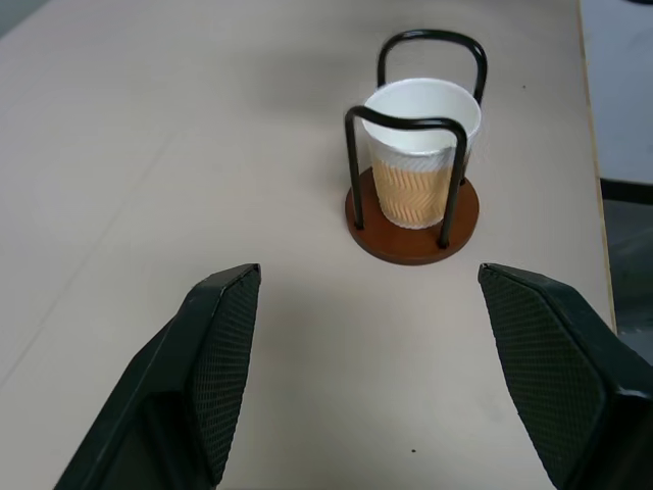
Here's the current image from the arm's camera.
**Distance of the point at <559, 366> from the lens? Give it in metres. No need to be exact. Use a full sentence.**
The distance from the camera to the point at <559, 366> is 0.07 metres.

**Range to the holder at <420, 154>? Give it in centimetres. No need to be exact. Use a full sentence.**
The holder at <420, 154> has a depth from the camera of 24 centimetres.

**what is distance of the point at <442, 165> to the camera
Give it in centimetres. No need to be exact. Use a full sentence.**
The point at <442, 165> sits 25 centimetres from the camera.

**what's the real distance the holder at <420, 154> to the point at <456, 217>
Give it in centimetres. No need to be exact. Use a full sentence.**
The Euclidean distance from the holder at <420, 154> to the point at <456, 217> measures 9 centimetres.

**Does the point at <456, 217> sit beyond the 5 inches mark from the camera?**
Yes.

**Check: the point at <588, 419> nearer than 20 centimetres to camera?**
Yes.

